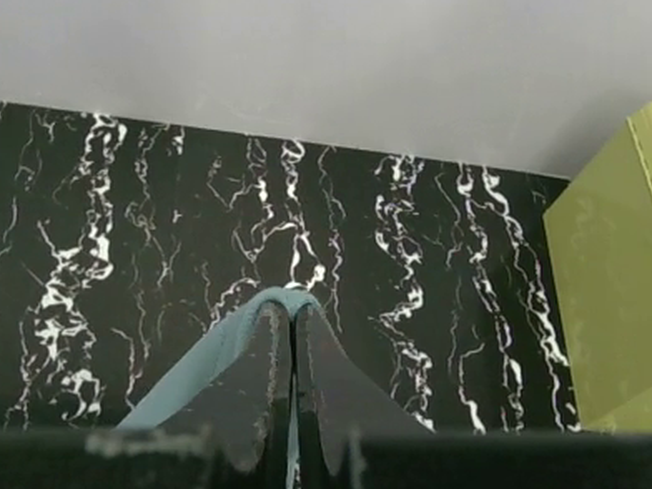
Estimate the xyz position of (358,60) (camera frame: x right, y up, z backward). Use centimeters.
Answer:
(3.4, 19.3, -68.5)

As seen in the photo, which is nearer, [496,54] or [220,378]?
[220,378]

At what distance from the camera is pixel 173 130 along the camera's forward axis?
0.738 m

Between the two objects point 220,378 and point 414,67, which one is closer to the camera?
point 220,378

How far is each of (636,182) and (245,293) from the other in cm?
39.9

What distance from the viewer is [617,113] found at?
2.545 ft

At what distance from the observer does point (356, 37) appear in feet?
2.164

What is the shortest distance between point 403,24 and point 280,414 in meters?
0.618

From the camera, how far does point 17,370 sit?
543mm

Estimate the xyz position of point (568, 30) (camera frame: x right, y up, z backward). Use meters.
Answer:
(0.247, 0.219, -0.670)

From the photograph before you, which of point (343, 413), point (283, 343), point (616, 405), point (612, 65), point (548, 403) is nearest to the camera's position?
point (343, 413)

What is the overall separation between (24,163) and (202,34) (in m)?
0.228

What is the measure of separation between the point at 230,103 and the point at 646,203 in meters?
0.438

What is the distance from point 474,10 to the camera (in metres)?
0.642

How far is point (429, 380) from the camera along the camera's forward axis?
25.36 inches

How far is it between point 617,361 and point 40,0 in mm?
643

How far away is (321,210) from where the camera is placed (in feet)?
2.391

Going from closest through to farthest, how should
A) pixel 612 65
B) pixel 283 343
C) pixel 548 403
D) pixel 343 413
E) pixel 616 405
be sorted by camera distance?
1. pixel 343 413
2. pixel 283 343
3. pixel 616 405
4. pixel 548 403
5. pixel 612 65

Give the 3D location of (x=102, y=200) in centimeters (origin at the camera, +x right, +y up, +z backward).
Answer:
(-23.0, 4.5, -66.0)

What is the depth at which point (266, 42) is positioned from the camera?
65.8 centimetres

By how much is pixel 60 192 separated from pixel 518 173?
556mm

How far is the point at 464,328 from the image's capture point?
0.689 meters

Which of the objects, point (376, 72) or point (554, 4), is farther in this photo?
point (376, 72)
